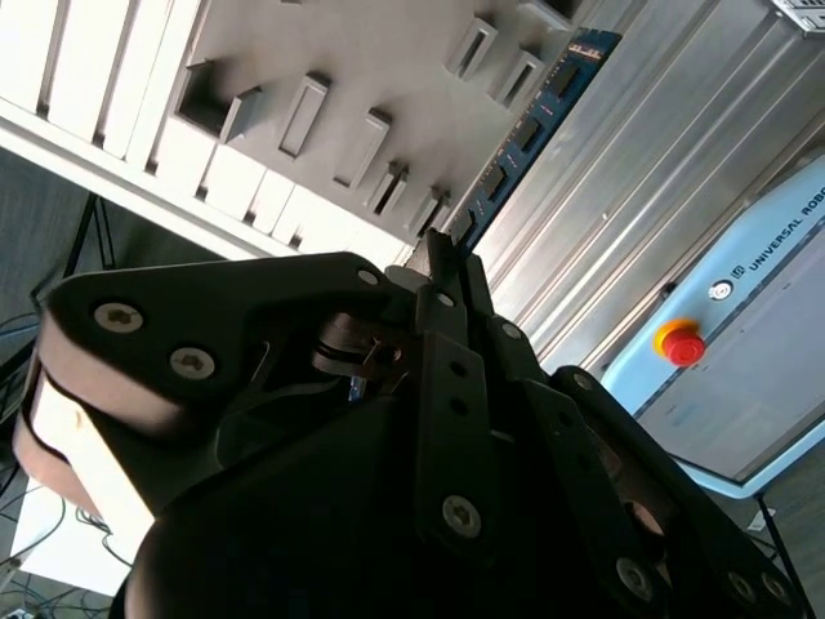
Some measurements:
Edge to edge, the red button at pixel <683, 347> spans 31 mm.
